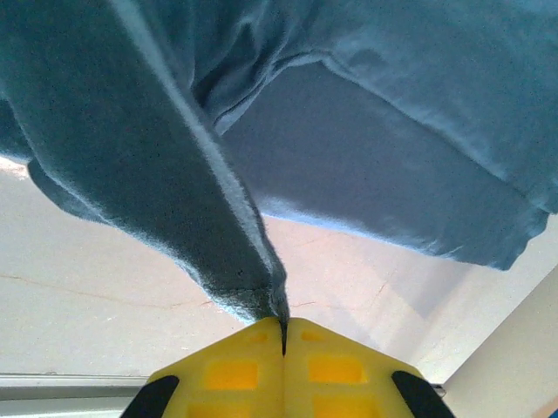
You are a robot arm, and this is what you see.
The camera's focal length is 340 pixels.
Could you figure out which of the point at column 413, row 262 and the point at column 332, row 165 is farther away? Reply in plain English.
I'd go with the point at column 413, row 262.
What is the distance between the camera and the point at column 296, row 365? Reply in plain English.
Roughly 67 millimetres from the viewpoint.
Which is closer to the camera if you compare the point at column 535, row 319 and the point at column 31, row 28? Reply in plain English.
The point at column 31, row 28 is closer to the camera.
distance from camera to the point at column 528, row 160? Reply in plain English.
The depth is 304 millimetres.
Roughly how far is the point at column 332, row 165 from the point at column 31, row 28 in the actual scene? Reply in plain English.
Around 144 millimetres.
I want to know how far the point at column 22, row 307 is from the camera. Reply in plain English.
The depth is 152 millimetres.
